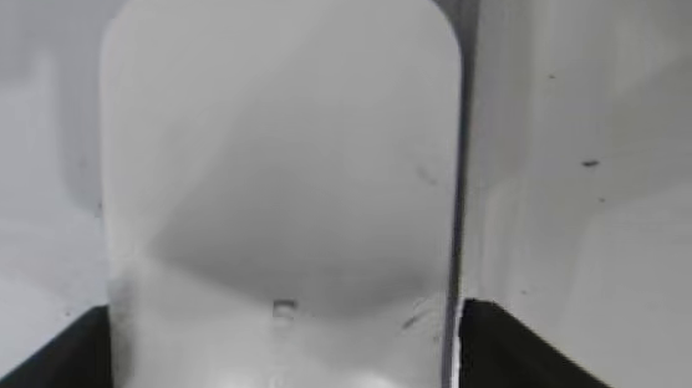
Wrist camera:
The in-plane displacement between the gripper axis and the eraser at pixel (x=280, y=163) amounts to 0.002 meters to the left and 0.038 meters up.
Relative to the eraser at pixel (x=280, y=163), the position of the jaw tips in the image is lower.
